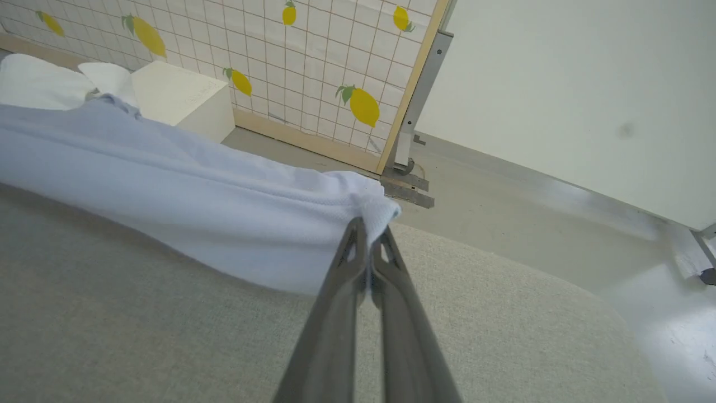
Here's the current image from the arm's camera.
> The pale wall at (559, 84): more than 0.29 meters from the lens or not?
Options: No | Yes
Yes
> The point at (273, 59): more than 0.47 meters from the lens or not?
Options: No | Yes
Yes
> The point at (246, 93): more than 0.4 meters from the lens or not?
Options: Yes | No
Yes
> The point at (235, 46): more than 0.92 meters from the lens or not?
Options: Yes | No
No
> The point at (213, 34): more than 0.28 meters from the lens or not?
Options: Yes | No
Yes
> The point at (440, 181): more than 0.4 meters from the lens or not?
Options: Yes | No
Yes
